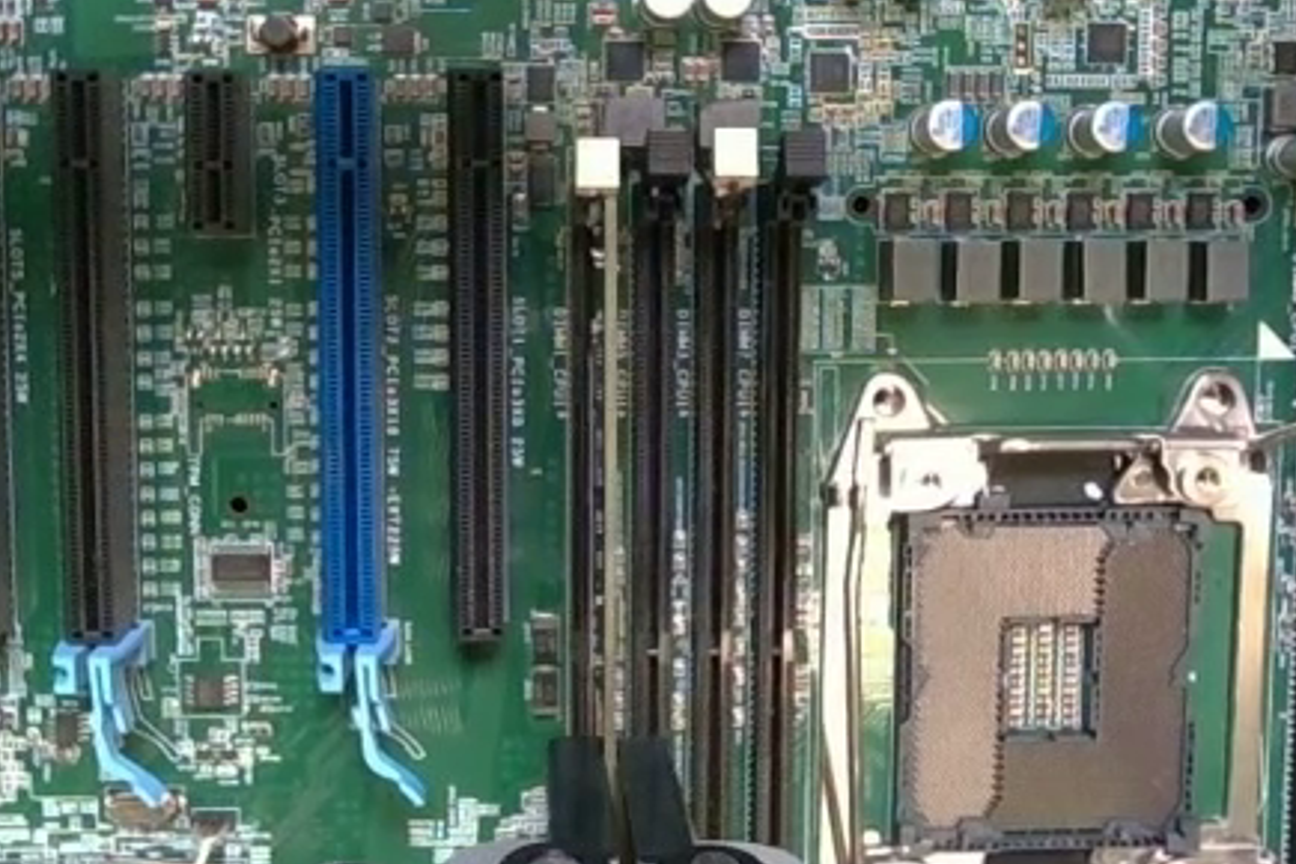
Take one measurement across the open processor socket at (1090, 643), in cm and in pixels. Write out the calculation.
Actual size ≈ 7.8 cm
Opposite edges: (823, 640), (1267, 645)
Size in pixels = √((1267 − 823)² + (645 − 640)²) = 444 px
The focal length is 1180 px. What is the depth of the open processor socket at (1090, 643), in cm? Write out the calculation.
Distance = focal length × actual size / size in pixels = 1180 × 7.8 / 444 = 20.7 cm
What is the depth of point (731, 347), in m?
0.19
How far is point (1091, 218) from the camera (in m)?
0.19
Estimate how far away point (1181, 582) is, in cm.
19.8
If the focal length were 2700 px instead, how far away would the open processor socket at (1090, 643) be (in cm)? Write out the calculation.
Distance = focal length × actual size / size in pixels = 2700 × 7.8 / 444 = 47.4 cm
